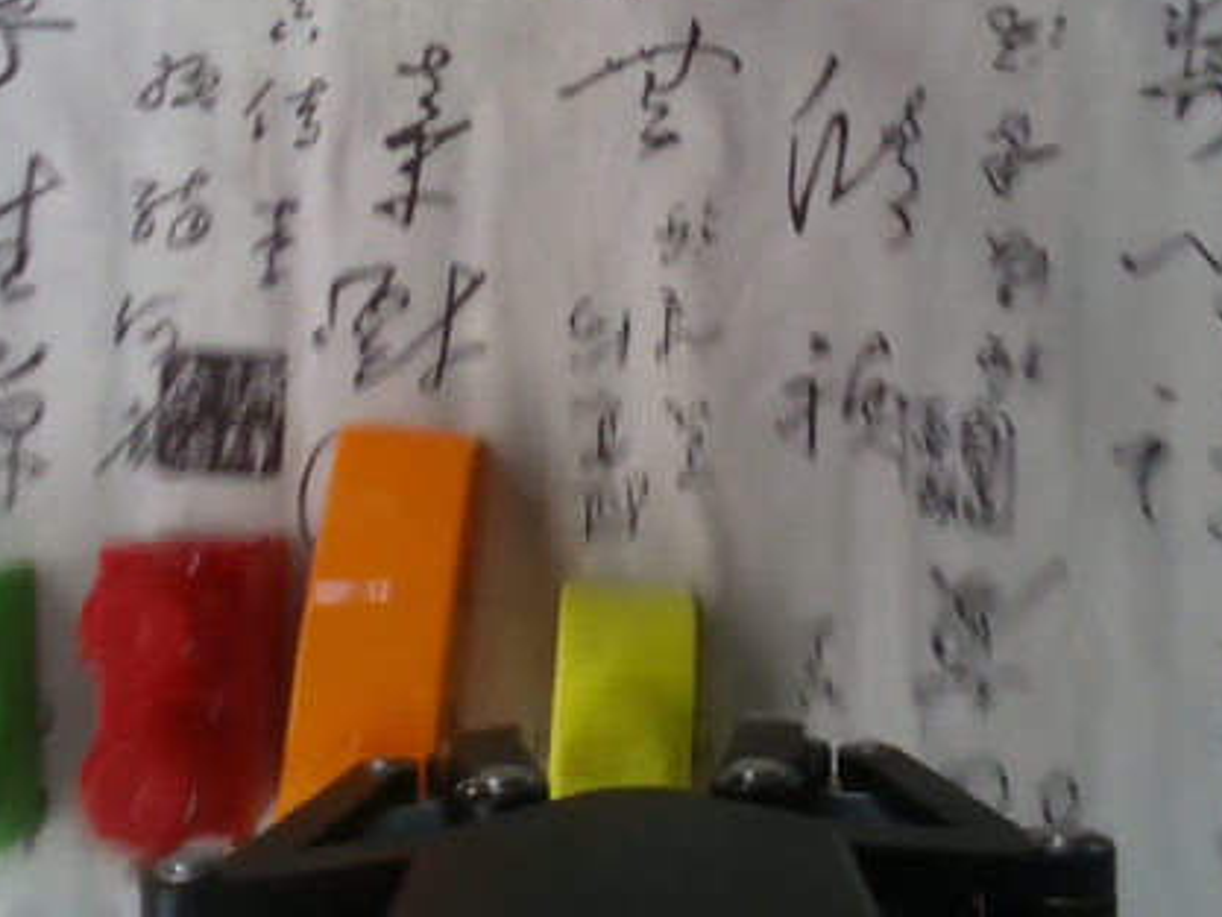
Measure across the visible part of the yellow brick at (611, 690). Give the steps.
Actual size ≈ 3.1 cm
Endpoints: (556, 687), (696, 695)
Apparent size = √((696 - 556)² + (695 - 687)²) = 140 px
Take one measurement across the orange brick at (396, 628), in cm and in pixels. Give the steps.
Actual size ≈ 3.3 cm
Endpoints: (304, 616), (455, 636)
Apparent size = √((455 - 304)² + (636 - 616)²) = 152 px
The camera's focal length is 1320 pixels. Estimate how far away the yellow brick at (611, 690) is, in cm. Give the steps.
Distance from the camera = focal length × actual size / apparent size = 1320 × 3.1 / 140 = 29.2 cm
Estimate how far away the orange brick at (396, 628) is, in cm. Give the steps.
Distance from the camera = focal length × actual size / apparent size = 1320 × 3.3 / 152 = 28.7 cm
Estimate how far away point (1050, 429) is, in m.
0.34
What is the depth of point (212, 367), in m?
0.33
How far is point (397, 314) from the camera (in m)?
0.33
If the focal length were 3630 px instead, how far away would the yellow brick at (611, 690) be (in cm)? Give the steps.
Distance from the camera = focal length × actual size / apparent size = 3630 × 3.1 / 140 = 80.4 cm
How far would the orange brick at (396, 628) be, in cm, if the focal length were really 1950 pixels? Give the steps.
Distance from the camera = focal length × actual size / apparent size = 1950 × 3.3 / 152 = 42.3 cm
